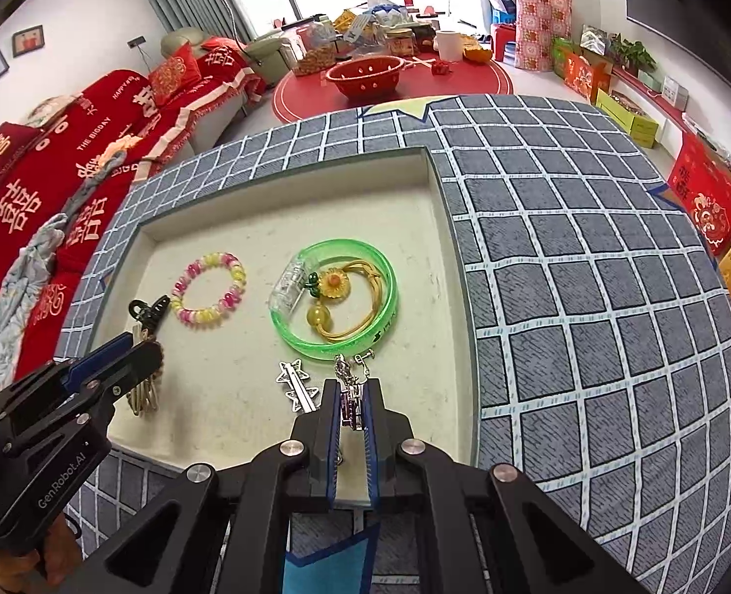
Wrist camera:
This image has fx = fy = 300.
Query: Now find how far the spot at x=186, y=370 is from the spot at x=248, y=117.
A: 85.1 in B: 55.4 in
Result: A: 85.1 in
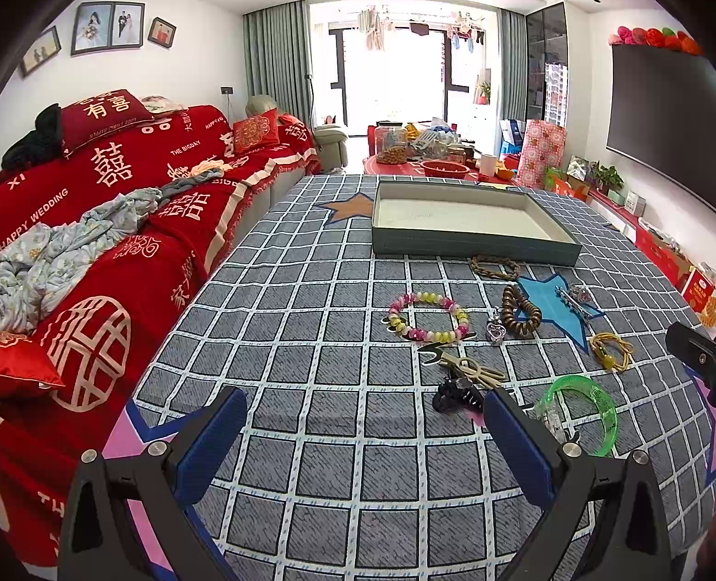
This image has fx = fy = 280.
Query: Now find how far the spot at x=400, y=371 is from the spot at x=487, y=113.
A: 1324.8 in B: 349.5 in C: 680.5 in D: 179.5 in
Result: D: 179.5 in
